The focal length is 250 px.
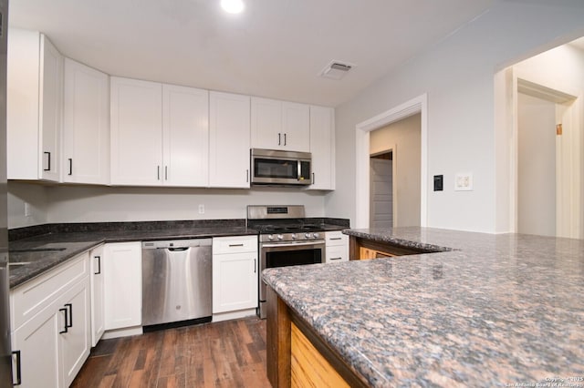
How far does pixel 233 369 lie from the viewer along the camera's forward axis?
5.99 ft

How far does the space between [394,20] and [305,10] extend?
621 mm

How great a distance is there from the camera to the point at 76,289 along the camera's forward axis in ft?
5.54

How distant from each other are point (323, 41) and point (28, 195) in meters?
2.79

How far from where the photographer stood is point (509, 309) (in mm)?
488

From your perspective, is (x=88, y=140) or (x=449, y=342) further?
(x=88, y=140)

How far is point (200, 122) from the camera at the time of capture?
2779 millimetres

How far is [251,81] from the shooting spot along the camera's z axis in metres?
2.61

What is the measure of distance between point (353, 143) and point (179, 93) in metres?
2.03

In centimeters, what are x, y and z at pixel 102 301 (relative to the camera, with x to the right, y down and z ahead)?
(-164, 93, 217)

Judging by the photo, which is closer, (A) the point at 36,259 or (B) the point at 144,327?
(A) the point at 36,259

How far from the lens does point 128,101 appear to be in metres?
2.52

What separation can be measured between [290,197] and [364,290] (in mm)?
2869

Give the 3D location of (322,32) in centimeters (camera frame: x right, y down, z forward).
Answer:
(22, -118, 183)

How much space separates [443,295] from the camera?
1.86 ft

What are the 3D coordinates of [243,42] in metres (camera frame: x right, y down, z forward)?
(-0.38, -1.18, 1.94)

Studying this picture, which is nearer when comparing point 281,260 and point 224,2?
point 224,2

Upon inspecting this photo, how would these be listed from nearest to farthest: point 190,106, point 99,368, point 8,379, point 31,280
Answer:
1. point 8,379
2. point 31,280
3. point 99,368
4. point 190,106

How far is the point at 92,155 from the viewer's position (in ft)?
7.66

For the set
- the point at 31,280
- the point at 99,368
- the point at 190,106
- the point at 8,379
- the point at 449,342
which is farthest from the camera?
the point at 190,106

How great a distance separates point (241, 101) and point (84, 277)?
7.31ft

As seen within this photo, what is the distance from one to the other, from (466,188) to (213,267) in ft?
7.40

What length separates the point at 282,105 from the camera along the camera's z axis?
10.2 ft
